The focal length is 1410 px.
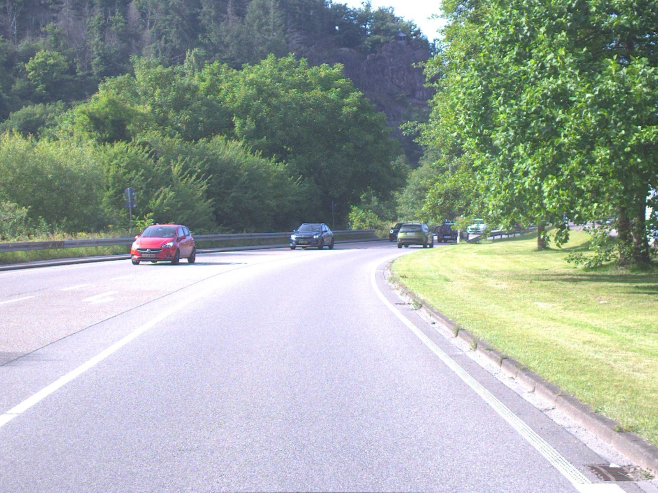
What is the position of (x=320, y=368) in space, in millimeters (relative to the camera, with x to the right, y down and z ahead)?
(-92, 1301, 15096)

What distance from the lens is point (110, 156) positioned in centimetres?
7657

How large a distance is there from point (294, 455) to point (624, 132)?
16.8 m

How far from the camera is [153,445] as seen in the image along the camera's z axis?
9.81 meters

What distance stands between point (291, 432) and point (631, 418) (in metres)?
2.48

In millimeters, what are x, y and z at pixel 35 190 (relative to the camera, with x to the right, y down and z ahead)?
(-13888, -2614, 66418)

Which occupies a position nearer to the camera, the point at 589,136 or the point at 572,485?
the point at 572,485

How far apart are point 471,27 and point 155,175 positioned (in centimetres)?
4220

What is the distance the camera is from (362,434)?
10.3 meters

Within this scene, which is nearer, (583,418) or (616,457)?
(616,457)

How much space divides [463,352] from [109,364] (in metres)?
4.26

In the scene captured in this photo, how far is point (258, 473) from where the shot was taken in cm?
866

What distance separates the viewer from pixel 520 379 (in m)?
13.9

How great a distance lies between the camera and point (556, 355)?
49.6 ft

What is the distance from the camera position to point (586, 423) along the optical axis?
10666 millimetres

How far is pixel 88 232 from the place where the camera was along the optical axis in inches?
2650

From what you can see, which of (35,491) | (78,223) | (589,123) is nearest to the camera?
(35,491)

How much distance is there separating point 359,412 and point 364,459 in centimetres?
235

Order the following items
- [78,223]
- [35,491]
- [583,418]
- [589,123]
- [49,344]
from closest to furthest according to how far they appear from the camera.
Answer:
[35,491], [583,418], [49,344], [589,123], [78,223]

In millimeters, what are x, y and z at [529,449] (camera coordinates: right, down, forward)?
(1359, 1372, 9599)

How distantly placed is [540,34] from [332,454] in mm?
18778

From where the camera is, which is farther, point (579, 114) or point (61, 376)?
point (579, 114)

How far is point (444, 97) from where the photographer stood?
38.2 metres
